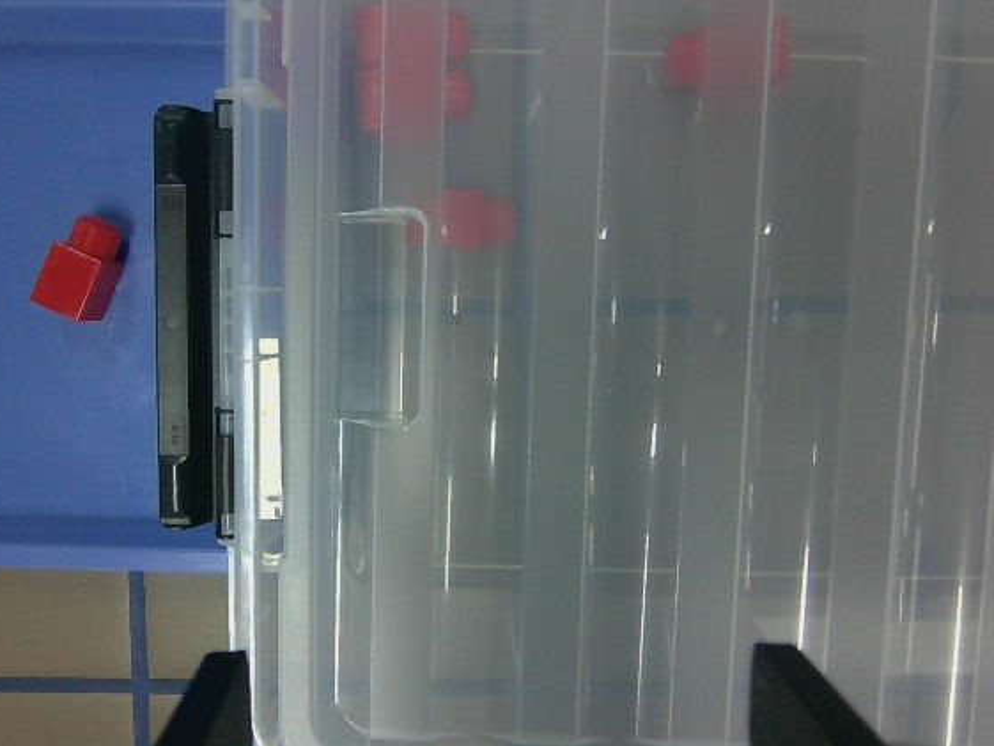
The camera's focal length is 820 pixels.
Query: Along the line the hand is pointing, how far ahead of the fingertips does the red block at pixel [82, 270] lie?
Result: 303 millimetres
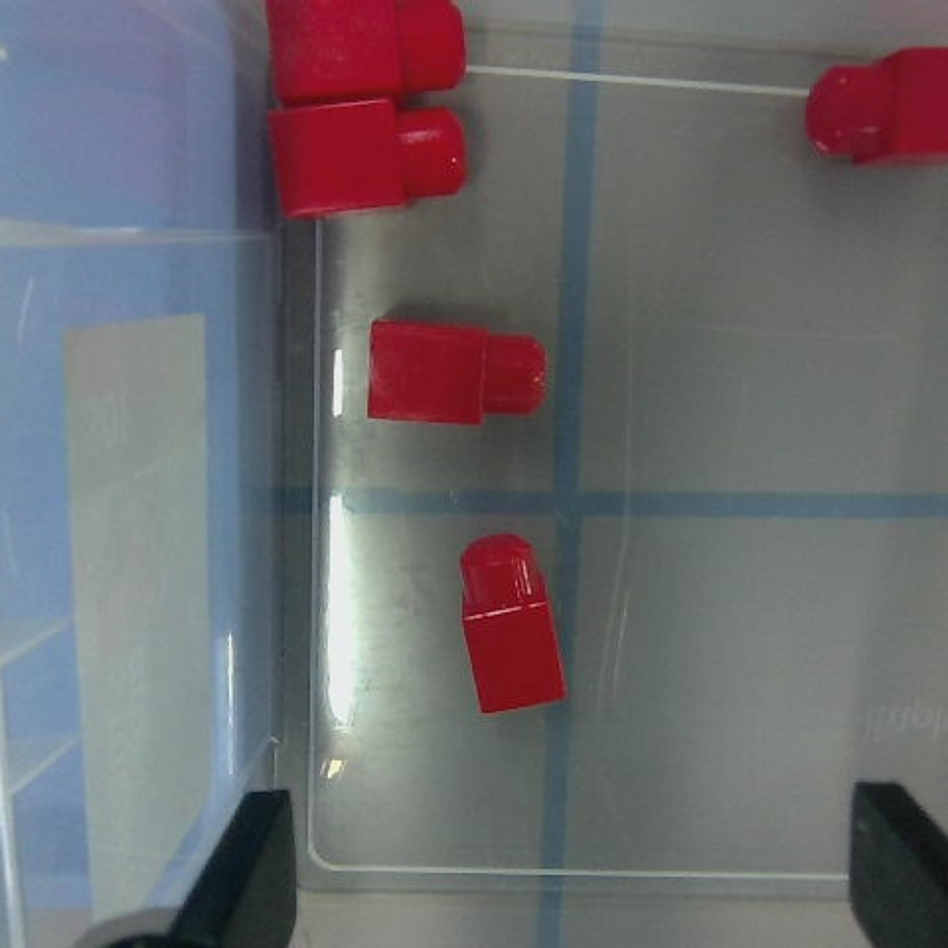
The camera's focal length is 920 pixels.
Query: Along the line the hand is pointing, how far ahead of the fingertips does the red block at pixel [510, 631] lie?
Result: 151 millimetres
